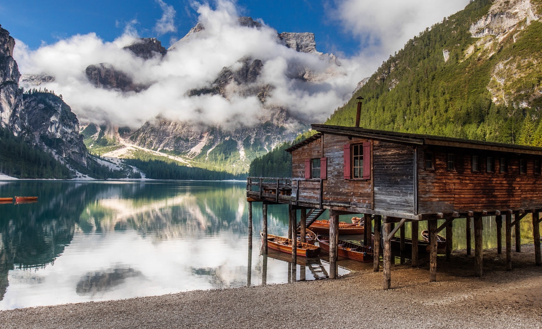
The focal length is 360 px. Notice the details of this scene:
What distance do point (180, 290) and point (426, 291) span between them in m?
14.2

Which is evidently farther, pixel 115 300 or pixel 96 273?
pixel 96 273

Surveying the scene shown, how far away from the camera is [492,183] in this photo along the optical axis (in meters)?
20.4

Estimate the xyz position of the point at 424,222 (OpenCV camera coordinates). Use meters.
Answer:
(21.81, 8.25, 52.06)

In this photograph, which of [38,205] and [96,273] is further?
[38,205]

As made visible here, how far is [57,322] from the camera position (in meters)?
14.1

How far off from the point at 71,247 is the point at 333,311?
3242 centimetres

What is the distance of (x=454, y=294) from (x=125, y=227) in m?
46.7

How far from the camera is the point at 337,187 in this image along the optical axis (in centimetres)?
2184

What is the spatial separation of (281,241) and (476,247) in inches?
628

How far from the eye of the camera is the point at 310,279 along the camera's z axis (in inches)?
957

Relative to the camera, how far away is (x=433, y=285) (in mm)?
18932

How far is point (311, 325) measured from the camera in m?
13.3

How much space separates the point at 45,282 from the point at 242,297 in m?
15.5

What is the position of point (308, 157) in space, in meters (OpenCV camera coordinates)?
(2.64, -0.45, 25.71)

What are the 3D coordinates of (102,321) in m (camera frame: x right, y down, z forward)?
(-6.78, 6.32, 14.17)

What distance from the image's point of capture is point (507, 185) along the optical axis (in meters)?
21.3

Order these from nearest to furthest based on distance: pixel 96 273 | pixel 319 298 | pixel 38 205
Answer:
pixel 319 298
pixel 96 273
pixel 38 205

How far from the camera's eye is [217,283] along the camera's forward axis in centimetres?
2419

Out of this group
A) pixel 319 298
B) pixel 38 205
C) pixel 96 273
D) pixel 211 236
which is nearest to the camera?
pixel 319 298

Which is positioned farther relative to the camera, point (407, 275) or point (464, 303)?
point (407, 275)

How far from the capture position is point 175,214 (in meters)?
71.8

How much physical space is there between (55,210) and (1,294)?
56965 mm
